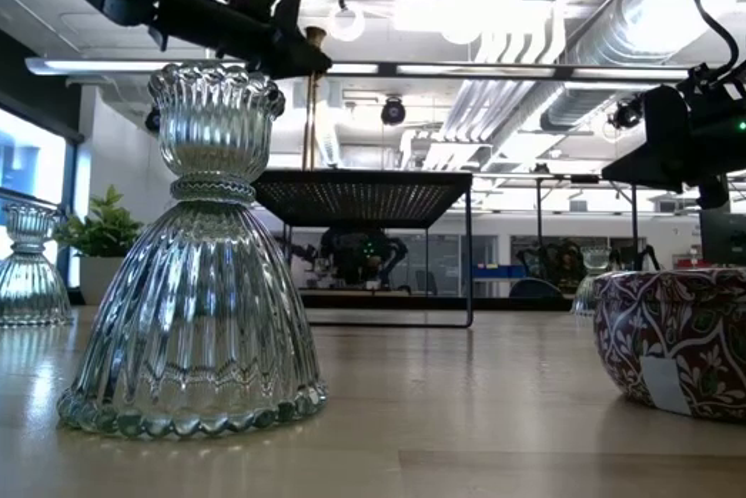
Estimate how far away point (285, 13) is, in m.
0.515
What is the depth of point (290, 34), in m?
0.519
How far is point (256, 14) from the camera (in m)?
0.575
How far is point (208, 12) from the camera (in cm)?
54.1
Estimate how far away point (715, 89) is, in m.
0.451
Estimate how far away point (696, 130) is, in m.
0.460
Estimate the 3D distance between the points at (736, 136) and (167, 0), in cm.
60.2
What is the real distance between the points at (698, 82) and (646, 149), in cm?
7.6
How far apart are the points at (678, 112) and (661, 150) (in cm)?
3.5
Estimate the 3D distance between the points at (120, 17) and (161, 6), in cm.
4.7
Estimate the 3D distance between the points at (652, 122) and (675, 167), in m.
0.075
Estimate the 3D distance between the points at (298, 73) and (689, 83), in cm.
45.1
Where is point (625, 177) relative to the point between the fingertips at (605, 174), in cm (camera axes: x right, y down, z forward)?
0.7, 0.7, -2.9
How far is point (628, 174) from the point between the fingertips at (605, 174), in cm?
3.3
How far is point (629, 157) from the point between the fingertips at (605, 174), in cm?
3.4
